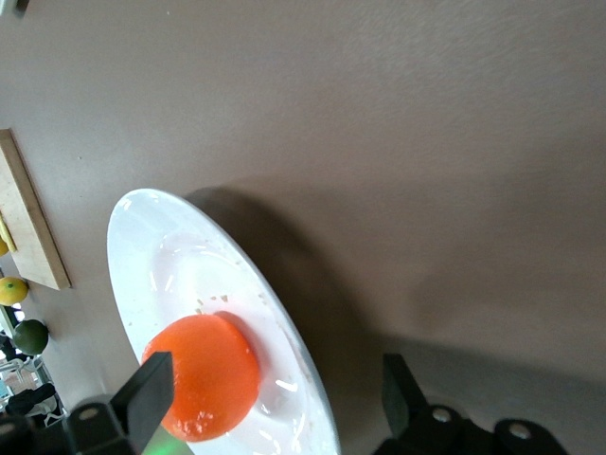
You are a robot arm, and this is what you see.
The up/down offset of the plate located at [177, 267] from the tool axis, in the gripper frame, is 0.8in up.
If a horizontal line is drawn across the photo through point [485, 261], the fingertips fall below it.
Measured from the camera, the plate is 10.3in away.
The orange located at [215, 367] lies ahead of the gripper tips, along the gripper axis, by 1.4in.
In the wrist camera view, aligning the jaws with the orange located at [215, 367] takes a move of 1.5in left and 0.8in down.
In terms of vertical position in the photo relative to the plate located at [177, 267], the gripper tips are further down.
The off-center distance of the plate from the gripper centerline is 3.1in left.
